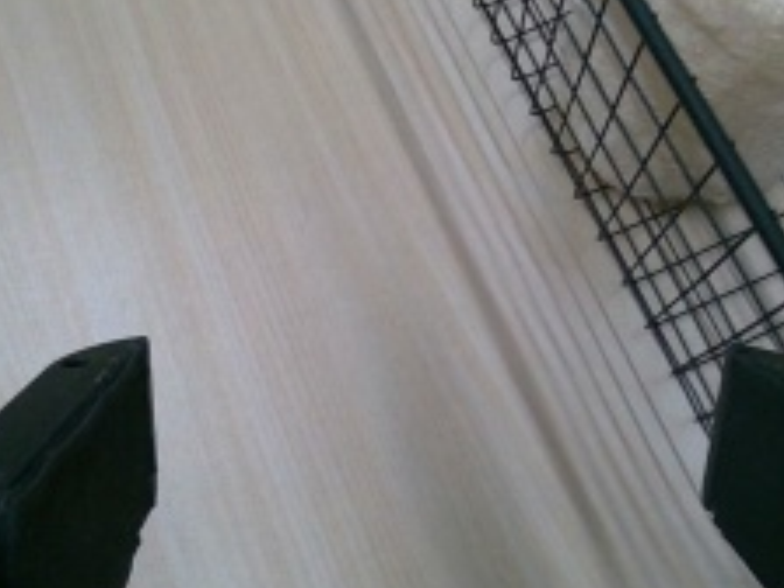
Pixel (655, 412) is 0.0 cm above the work surface.
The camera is 19.6 cm above the work surface.
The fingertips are 8.5 cm off the work surface.
